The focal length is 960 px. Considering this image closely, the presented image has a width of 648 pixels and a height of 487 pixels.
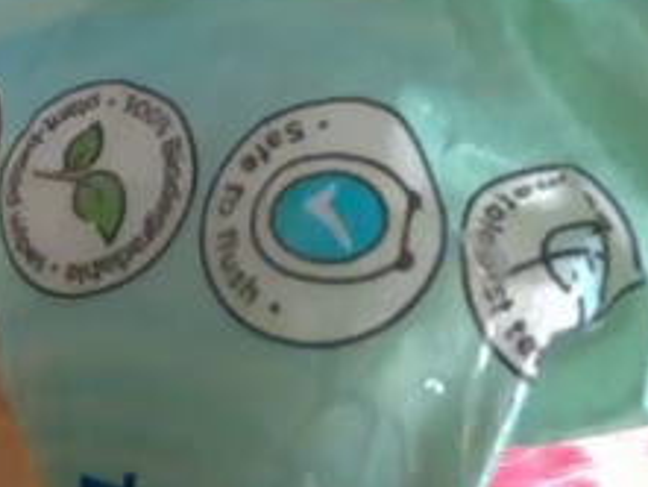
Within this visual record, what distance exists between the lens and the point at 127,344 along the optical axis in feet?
0.262

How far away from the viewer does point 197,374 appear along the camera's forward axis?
0.261ft

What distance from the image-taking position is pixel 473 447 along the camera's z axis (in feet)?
0.270

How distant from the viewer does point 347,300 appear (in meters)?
0.080
